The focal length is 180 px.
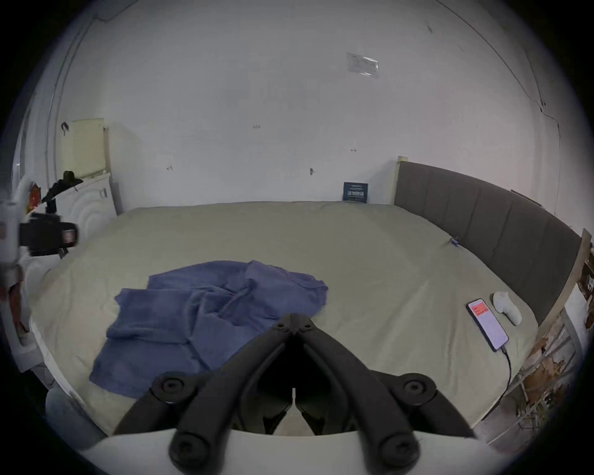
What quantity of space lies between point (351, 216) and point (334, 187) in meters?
0.36

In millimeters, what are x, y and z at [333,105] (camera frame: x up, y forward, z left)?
(804, 857, -218)

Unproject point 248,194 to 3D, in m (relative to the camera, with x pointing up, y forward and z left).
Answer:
(0.275, 1.078, 0.311)

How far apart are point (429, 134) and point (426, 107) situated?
21.9 cm

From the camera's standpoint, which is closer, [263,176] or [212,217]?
[212,217]

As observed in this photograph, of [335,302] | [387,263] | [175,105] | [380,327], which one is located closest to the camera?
[380,327]

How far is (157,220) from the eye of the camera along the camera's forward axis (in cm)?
77.2

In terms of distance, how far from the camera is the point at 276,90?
31.29 inches

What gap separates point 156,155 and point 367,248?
1.39 m

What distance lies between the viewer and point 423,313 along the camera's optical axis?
0.977ft

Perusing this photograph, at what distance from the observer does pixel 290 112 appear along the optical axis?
0.87 metres

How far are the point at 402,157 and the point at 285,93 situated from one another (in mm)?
841

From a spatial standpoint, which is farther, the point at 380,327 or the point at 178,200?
the point at 178,200

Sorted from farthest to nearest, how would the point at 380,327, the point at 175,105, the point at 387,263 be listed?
1. the point at 175,105
2. the point at 387,263
3. the point at 380,327

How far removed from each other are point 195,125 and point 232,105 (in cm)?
26.5

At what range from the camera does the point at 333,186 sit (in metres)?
1.10

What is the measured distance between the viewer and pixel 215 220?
2.476ft

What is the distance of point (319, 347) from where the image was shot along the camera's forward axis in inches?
2.77

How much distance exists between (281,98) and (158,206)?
1.14 metres

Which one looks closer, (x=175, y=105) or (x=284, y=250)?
(x=284, y=250)

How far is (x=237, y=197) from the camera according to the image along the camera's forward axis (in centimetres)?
107.8

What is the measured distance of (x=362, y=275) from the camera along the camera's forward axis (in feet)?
1.39

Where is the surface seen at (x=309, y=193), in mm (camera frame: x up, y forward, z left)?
(288, 1104, -81)
